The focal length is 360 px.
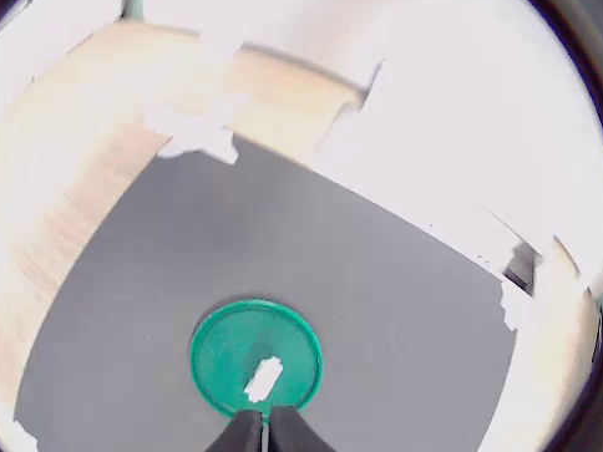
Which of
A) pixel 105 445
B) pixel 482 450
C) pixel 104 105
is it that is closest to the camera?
pixel 105 445

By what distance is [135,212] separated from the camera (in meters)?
0.244

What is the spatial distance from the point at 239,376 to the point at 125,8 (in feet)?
1.878

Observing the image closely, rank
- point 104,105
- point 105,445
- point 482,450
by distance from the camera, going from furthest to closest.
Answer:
point 104,105 > point 482,450 > point 105,445

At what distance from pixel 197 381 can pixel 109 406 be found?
2.85 inches

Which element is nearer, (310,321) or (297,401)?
(297,401)

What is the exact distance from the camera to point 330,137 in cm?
31.9

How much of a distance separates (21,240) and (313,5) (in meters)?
0.359

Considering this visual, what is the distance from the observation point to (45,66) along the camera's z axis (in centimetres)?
30.5

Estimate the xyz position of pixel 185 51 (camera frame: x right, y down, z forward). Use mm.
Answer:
(-135, -213, 351)

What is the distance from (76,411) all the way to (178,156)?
23.3cm

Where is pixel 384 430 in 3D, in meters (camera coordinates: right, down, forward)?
(0.064, 0.146, 0.201)

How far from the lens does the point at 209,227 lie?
0.824 ft

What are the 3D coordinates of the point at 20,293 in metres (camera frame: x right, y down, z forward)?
(-0.227, 0.054, 0.183)

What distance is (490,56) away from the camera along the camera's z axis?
0.232m

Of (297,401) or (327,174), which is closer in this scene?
(297,401)

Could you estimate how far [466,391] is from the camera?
22.5 cm

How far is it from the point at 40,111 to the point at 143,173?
21.2cm

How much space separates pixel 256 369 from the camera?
8.18 inches

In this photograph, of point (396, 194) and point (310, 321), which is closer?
point (310, 321)

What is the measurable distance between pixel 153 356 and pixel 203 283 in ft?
0.211

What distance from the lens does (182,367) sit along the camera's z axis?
0.199m

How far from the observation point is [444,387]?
0.225m
